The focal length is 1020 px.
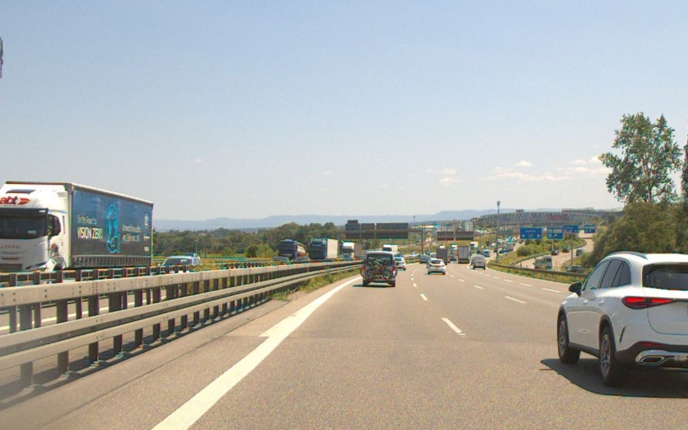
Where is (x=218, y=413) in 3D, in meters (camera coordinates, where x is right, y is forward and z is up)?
(-1.22, 9.96, -1.84)

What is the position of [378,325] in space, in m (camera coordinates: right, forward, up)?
(0.79, 23.17, -2.39)

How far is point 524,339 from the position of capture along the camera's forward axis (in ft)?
64.3

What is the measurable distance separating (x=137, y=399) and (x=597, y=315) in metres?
6.13

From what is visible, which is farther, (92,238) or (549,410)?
(92,238)

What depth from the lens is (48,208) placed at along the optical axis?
128 ft

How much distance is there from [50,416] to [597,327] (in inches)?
282

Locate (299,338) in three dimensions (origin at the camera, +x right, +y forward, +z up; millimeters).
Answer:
(-826, 18738, -2171)

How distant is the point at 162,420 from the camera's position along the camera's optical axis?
942cm

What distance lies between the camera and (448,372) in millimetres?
13566

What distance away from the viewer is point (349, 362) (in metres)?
14.9

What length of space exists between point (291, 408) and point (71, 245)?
1239 inches

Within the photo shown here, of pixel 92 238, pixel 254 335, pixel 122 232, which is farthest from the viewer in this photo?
pixel 122 232

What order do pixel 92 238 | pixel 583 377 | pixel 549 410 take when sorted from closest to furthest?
pixel 549 410 → pixel 583 377 → pixel 92 238

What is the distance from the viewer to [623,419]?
32.1 ft

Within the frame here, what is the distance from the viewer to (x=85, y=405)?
34.1 ft

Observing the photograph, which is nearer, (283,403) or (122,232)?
(283,403)

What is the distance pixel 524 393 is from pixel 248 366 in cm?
421

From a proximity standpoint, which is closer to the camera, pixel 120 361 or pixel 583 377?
pixel 583 377

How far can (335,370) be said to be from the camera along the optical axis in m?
13.7

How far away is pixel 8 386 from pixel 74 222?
29.9 meters

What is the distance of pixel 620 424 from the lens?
9.41 m

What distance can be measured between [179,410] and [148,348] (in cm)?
686
